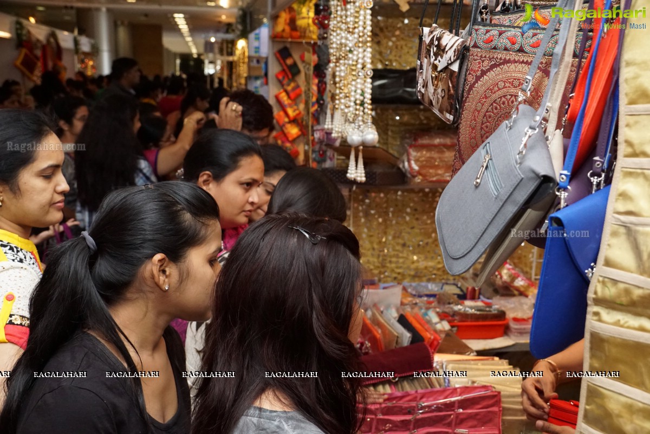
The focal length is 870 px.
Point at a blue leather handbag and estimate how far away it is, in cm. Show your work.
Pixel: (566, 274)
Edges: (545, 357), (587, 196)
Span in the image = sqrt((587 - 545)^2 + (357 - 196)^2) = 166 px
True span ≈ 26.5 cm
Depth = focal length * true span / span in the image = 870 * 26.5 / 166 = 138.9 cm
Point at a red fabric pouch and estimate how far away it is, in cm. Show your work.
Pixel: (399, 362)
Edges: (366, 368), (433, 355)
Span in the image = sqrt((433 - 366)^2 + (368 - 355)^2) = 68 px
True span ≈ 15.2 cm
Depth = focal length * true span / span in the image = 870 * 15.2 / 68 = 194.5 cm
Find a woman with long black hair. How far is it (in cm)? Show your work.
Pixel: (108, 155)
Edges: (89, 226), (124, 95)
Span in the image = sqrt((124 - 89)^2 + (226 - 95)^2) = 136 px
True span ≈ 42.8 cm
Depth = focal length * true span / span in the image = 870 * 42.8 / 136 = 273.8 cm
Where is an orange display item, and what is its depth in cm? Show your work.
Pixel: (480, 329)
Edges: (449, 326), (505, 329)
Span in the image = sqrt((505 - 449)^2 + (329 - 326)^2) = 56 px
True span ≈ 15.2 cm
Depth = focal length * true span / span in the image = 870 * 15.2 / 56 = 236.1 cm
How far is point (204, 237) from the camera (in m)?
1.664
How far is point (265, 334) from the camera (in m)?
1.480
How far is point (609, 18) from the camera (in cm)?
139.0
